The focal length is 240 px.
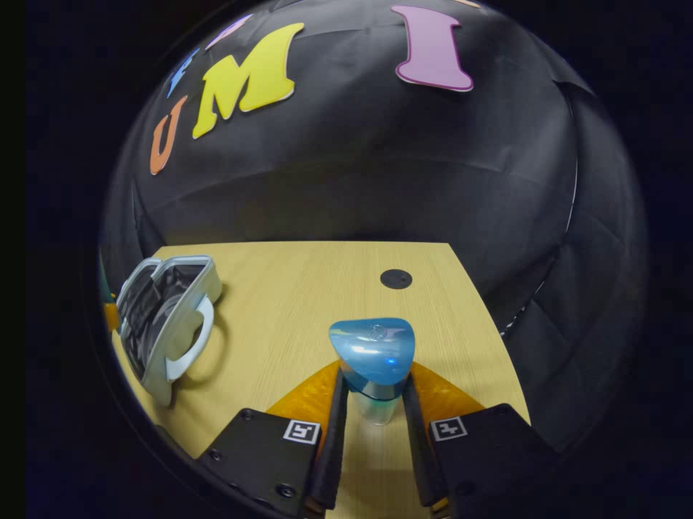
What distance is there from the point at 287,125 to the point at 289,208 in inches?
9.53

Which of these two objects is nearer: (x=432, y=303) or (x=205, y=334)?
(x=205, y=334)

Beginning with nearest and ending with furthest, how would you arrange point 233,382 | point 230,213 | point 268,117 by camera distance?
point 233,382, point 268,117, point 230,213

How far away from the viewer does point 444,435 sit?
0.055 metres

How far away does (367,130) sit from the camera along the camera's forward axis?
451mm

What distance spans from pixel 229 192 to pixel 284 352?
510 millimetres

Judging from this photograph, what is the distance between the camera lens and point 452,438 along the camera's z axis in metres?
0.052

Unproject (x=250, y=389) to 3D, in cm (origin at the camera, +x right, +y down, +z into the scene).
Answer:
(-12.5, 17.6, 23.2)

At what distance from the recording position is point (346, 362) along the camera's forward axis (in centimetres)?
9.5

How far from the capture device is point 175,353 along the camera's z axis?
9.86 inches

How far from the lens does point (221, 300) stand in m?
0.400

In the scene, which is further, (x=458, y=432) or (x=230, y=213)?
(x=230, y=213)

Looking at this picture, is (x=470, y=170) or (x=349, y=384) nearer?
(x=349, y=384)

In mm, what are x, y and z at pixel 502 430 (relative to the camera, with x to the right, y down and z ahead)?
(54, 69, 48)

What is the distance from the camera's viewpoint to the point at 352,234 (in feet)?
1.975

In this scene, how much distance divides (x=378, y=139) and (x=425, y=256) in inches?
12.28

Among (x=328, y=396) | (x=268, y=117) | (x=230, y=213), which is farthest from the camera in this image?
(x=230, y=213)

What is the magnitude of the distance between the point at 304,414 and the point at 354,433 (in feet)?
0.505

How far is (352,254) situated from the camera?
503 millimetres

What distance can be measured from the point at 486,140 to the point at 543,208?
0.271 meters

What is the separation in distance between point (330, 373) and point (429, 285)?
306 millimetres

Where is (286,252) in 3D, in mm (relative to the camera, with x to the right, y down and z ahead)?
(-136, -20, 533)

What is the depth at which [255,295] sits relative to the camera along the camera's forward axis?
402mm
